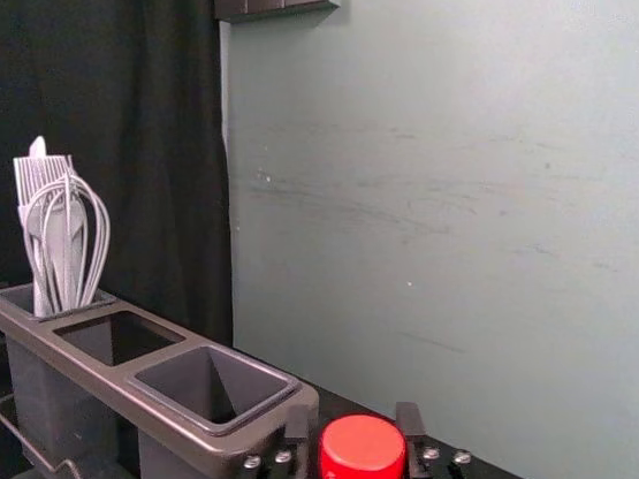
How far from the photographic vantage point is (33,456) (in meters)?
0.30

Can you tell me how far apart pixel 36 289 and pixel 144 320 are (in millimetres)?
91

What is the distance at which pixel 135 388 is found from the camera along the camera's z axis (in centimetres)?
19.3

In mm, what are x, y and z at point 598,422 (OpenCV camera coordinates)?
(379, 248, 601)

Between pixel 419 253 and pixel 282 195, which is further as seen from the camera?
pixel 282 195

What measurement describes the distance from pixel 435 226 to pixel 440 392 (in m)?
0.28

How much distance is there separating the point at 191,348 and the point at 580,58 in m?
0.57

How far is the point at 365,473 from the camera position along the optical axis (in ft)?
0.42

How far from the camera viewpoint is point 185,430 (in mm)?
168

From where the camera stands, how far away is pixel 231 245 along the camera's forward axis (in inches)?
39.04

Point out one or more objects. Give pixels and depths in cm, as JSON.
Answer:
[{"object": "red cap", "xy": [363, 464], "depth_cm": 12.9}]

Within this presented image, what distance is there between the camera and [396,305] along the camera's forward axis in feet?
2.51

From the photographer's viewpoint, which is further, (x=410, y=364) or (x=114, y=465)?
(x=410, y=364)

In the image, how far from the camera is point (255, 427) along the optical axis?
17.2cm

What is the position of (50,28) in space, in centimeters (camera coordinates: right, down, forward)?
(-43.5, -34.1, 73.9)

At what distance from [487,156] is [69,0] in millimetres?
707

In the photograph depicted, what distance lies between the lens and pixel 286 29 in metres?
0.81

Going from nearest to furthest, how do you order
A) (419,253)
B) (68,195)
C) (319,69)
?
(68,195)
(419,253)
(319,69)
